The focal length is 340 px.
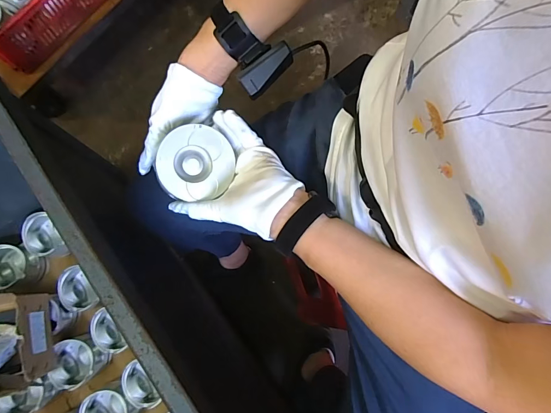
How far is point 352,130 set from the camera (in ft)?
1.209

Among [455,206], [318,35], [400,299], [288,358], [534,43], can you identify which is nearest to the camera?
[534,43]

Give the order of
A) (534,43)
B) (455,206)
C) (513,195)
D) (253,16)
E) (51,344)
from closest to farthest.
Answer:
(534,43) → (513,195) → (455,206) → (253,16) → (51,344)

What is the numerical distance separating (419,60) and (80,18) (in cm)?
111.8

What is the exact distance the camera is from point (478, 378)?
255mm

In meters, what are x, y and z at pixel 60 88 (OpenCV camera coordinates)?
(-0.683, -0.374, 1.048)

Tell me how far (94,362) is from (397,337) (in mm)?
638

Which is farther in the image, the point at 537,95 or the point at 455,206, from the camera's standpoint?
the point at 455,206

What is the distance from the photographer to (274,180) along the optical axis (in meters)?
0.355

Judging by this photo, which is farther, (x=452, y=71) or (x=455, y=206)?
(x=455, y=206)

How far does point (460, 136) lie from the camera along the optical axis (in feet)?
0.609

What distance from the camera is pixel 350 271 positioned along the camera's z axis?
30.8 centimetres

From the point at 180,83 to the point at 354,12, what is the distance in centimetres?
94.9

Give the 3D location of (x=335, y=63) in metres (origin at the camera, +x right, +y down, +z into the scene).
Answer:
(0.194, -0.467, 1.109)

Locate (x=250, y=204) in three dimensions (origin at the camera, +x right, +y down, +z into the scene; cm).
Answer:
(-2.7, -0.2, 35.2)

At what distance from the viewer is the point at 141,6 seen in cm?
112.2

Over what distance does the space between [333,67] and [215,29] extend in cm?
82.3

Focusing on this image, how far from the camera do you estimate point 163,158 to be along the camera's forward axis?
388 mm

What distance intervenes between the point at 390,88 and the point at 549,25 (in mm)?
165

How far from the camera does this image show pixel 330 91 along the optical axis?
1.395ft

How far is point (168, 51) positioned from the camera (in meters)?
1.108

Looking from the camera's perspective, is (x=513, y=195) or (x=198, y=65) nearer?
(x=513, y=195)

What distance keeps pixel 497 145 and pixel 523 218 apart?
0.039 m
